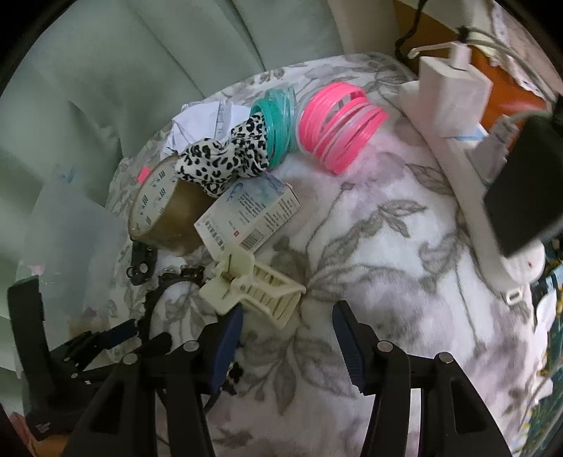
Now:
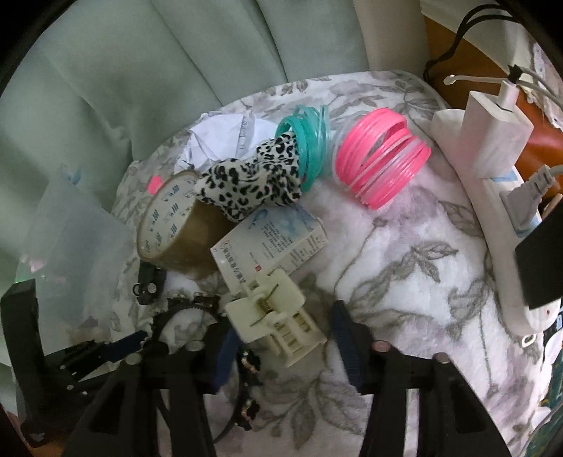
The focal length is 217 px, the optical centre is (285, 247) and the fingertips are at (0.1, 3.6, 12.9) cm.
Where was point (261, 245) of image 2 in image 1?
[238, 213]
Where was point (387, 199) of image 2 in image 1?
[349, 161]
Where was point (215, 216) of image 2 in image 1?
[196, 193]
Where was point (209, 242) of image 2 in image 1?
[192, 217]
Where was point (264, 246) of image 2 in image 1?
[240, 214]
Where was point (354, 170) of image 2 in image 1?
[315, 137]
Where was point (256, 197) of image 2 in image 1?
[226, 168]
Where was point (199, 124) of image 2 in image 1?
[180, 113]
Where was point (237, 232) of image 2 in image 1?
[217, 205]
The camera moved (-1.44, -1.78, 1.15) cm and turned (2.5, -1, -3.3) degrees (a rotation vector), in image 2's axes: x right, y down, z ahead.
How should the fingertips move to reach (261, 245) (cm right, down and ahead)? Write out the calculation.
Same point in image 1: (238, 213)
Lens distortion: small
Without the rotation = (238, 213) rotated by (-2.5, 1, 3.3) degrees = (244, 220)
Shift in y = 220 − 245 = -25 px
Pixels from centre = 220 − 247 = -27 px
Depth = (focal length × move down − pixels from centre × move ahead) ÷ shift = (217 × (-1.78) − (-27) × 1.15) ÷ (-25) = (-386.26 − (-31.05)) ÷ (-25) = -355.21 ÷ (-25) = 14.2 cm
Right of the camera = (x − centre x) × depth ÷ focal length = (261 − 285) × 14.2 ÷ 217 = -1.6 cm
Down from the camera = (y − centre y) × depth ÷ focal length = (245 − 247) × 14.2 ÷ 217 = -0.1 cm
Offset = (right, down, depth) − fingertips = (-1.6, -0.1, 14.2) − (0.1, 3.6, 12.9) = (-1.7, -3.7, 1.3) cm
Between the fingers? no
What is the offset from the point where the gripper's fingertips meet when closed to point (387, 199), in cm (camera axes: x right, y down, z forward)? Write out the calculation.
Same point in image 1: (349, 161)
Lens distortion: too large to triangulate
Depth by eye ≈ 11.1 cm
Right of the camera ≈ 5.8 cm
Down from the camera ≈ -2.7 cm
Offset = (right, down, depth) − fingertips = (5.8, -2.7, 11.1) − (0.1, 3.6, 12.9) = (5.7, -6.3, -1.8) cm
Between the fingers? no
